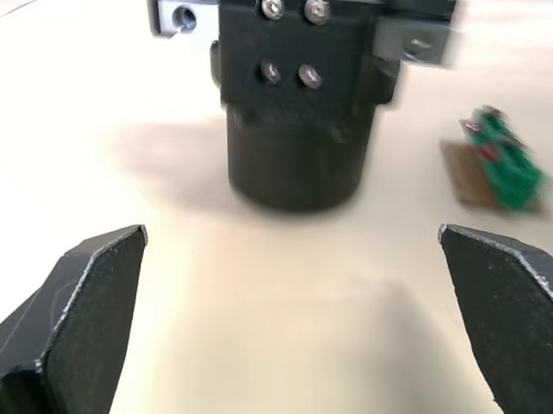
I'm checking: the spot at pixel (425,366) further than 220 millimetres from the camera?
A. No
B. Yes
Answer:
A
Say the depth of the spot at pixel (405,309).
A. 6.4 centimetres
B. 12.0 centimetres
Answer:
B
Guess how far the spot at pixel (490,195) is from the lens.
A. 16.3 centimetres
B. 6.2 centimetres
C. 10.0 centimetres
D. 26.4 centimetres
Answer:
A
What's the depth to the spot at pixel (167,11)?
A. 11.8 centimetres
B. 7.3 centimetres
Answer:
A
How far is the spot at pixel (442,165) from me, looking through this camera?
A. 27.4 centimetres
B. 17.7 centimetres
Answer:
B
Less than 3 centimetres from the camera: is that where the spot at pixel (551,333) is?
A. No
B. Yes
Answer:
A
